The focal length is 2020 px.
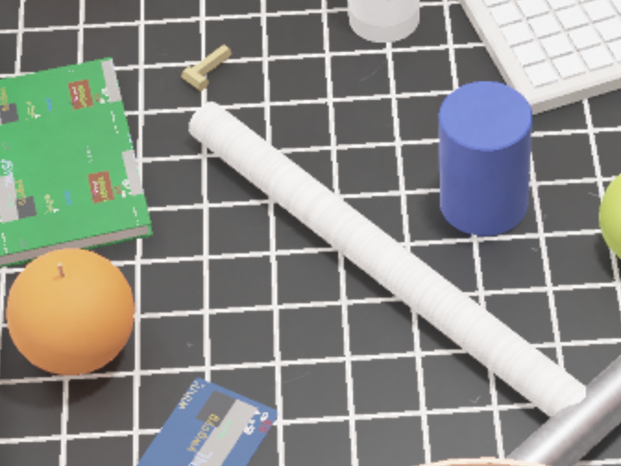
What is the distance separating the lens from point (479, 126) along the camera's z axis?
45.14 inches

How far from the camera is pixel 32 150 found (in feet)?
4.077

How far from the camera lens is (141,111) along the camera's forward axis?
4.181 ft

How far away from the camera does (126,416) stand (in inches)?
44.49

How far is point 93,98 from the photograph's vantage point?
126.7cm

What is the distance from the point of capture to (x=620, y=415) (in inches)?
43.04

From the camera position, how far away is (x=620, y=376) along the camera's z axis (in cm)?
109.8
